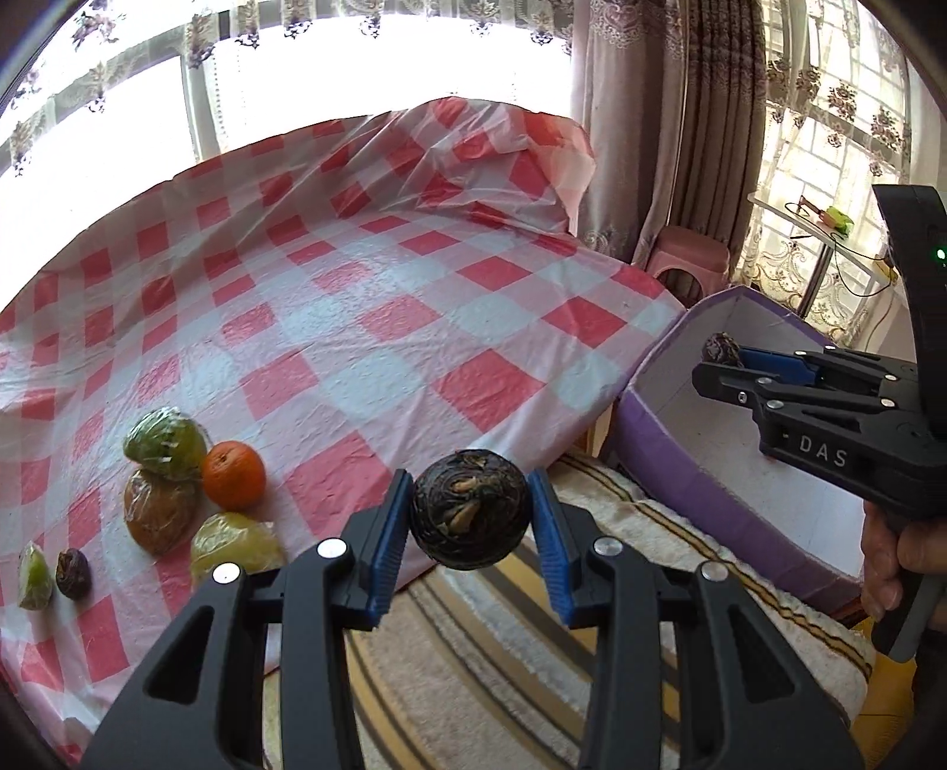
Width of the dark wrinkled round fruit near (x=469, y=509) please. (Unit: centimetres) around 3.8 centimetres
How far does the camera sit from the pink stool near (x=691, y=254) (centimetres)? around 97.6 centimetres
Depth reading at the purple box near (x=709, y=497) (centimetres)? around 17.7 centimetres
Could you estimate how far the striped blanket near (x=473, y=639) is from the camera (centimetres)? around 12.4 centimetres
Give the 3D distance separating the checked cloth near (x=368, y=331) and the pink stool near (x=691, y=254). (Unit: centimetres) around 112.4 centimetres
